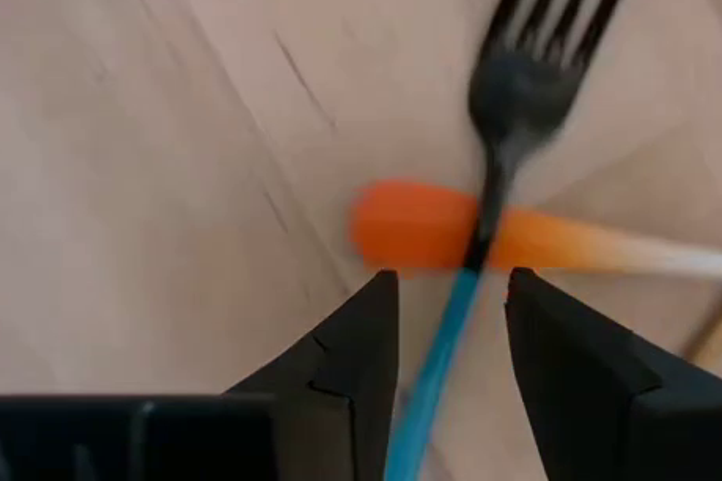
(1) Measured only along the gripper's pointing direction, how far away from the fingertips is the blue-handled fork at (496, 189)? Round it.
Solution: 2 centimetres
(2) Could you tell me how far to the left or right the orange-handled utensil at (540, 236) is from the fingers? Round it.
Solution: 2 centimetres to the right
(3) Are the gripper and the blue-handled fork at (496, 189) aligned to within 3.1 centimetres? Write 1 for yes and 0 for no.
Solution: 1
